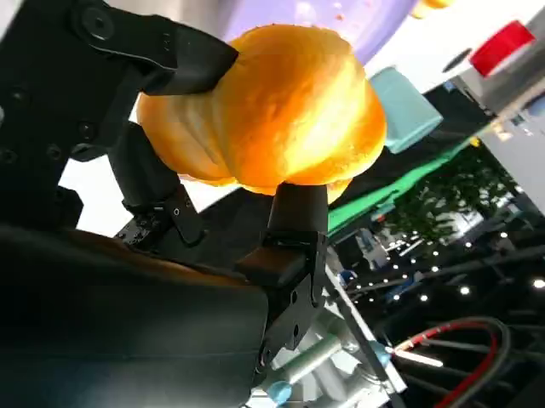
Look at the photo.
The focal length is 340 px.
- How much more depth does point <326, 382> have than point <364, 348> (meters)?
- 0.81 m
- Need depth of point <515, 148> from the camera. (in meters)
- 2.08 m
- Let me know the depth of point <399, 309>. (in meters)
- 5.33 m
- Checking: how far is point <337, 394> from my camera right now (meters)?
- 1.61 m
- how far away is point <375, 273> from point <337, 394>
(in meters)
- 4.10 m
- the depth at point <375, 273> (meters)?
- 5.46 m
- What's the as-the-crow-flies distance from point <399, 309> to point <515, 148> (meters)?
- 3.86 m
